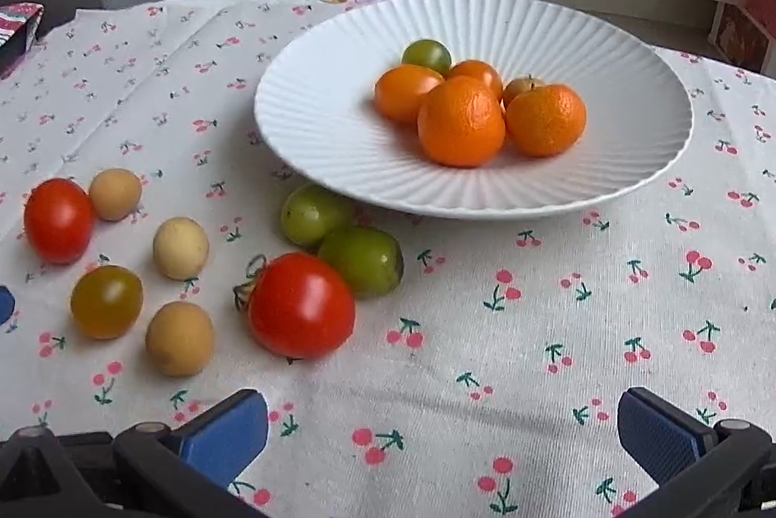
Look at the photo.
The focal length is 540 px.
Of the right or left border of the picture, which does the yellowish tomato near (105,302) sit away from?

Right

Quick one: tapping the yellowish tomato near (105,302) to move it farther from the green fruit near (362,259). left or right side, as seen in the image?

Right

